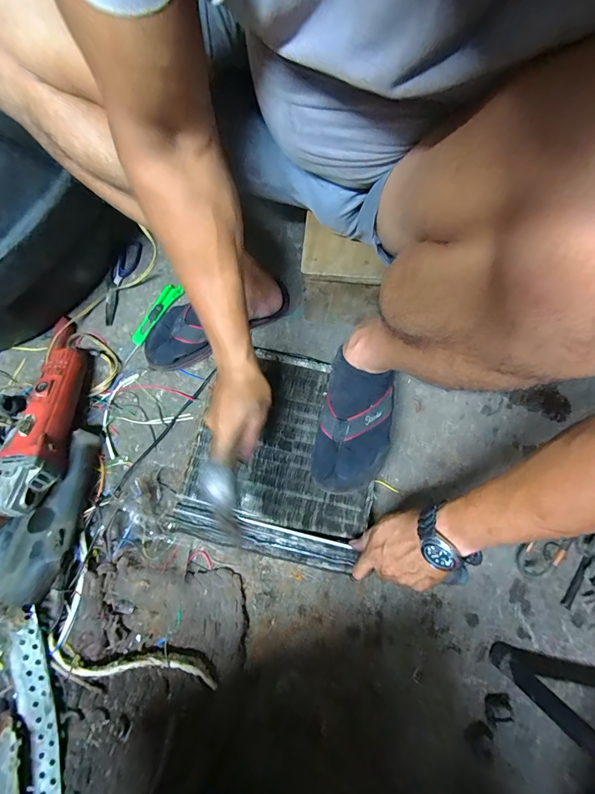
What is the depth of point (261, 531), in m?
0.54
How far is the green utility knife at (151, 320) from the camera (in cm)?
69.0
